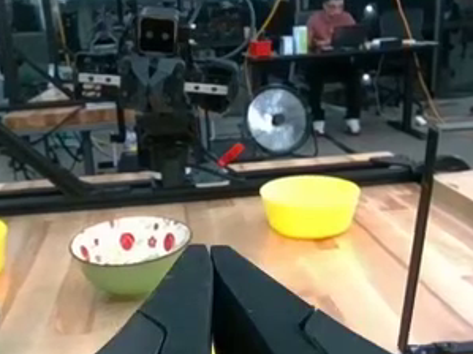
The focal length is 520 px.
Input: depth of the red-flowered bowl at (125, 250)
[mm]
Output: 572
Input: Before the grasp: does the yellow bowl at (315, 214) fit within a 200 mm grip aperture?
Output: Yes
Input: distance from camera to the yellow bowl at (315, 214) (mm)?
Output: 592
